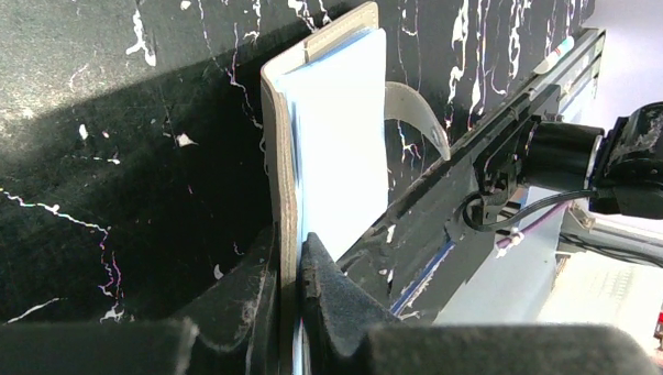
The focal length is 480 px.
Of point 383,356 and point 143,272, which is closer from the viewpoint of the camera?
point 383,356

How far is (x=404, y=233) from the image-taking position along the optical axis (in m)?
0.31

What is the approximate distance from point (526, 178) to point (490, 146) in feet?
0.27

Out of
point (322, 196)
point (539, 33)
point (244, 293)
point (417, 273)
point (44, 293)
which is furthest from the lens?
point (539, 33)

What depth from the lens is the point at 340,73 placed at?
18.3cm

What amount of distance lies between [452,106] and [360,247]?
12.0 cm

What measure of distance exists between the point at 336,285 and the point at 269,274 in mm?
16

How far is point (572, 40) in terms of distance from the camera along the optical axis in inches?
21.18

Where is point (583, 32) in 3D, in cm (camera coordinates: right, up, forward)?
(29.4, 18.2, 57.3)

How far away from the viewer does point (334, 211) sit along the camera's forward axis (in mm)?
209

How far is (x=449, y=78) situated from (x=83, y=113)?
9.33 inches

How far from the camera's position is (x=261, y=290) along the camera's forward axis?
93 mm

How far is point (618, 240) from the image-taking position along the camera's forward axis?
0.72 meters

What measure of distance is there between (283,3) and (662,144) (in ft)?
1.07

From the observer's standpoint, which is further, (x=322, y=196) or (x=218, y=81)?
(x=322, y=196)

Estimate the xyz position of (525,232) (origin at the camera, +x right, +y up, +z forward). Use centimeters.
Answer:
(21.5, -5.0, 54.6)

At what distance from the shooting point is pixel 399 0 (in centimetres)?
24.1

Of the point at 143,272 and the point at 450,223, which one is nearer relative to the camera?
the point at 143,272

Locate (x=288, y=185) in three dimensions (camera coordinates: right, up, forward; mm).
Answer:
(-13, 1, 141)

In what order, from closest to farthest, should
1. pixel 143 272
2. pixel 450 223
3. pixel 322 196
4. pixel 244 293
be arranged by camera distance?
pixel 244 293, pixel 143 272, pixel 322 196, pixel 450 223

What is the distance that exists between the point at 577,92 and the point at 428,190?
14.55 inches

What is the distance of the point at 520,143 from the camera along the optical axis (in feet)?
1.43

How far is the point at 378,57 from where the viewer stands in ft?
0.66
